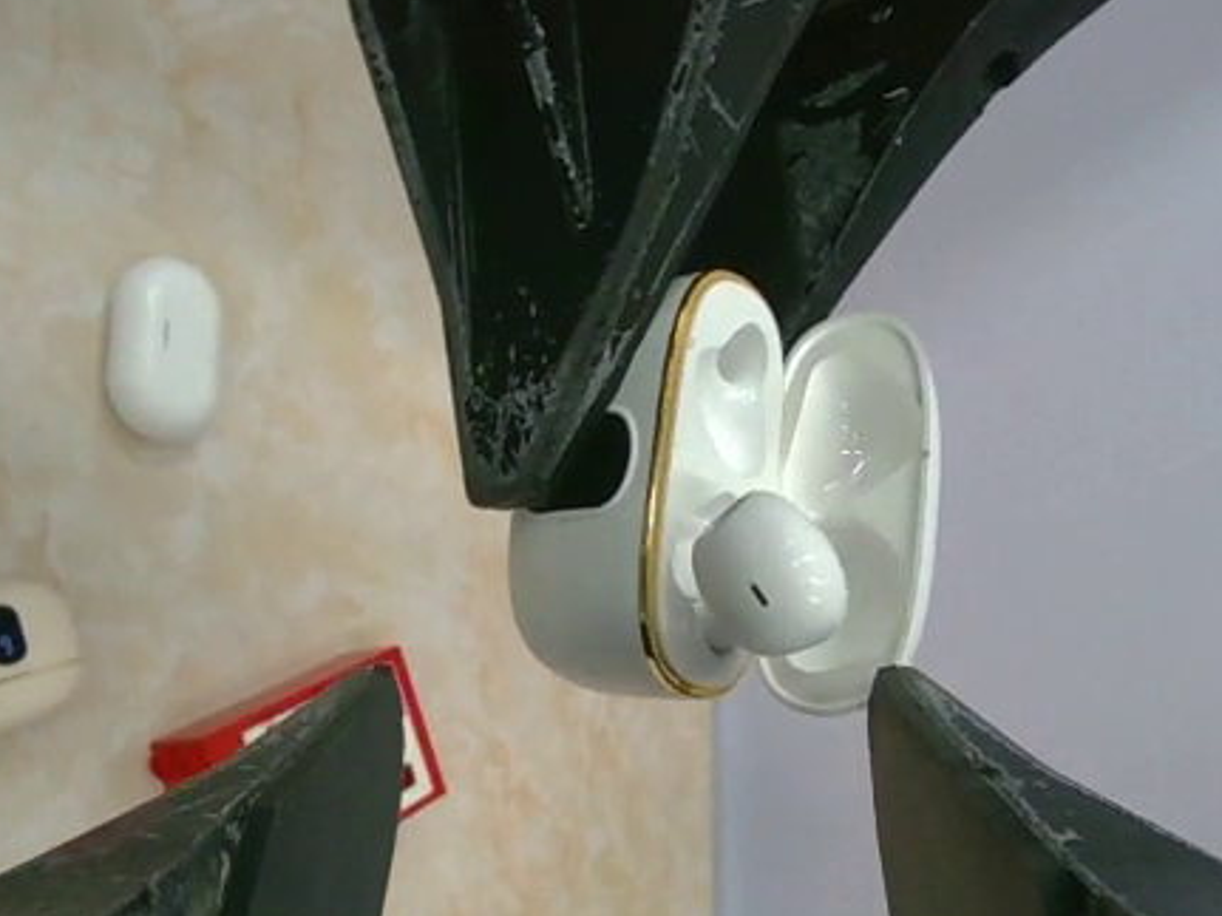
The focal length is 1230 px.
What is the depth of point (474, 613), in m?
0.571
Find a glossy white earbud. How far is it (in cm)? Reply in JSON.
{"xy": [772, 591], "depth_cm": 13.3}
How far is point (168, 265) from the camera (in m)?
0.443
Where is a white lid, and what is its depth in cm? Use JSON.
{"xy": [857, 477], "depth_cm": 15.7}
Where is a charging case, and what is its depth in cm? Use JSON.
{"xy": [741, 415], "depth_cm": 15.6}
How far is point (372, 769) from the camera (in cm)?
13.4
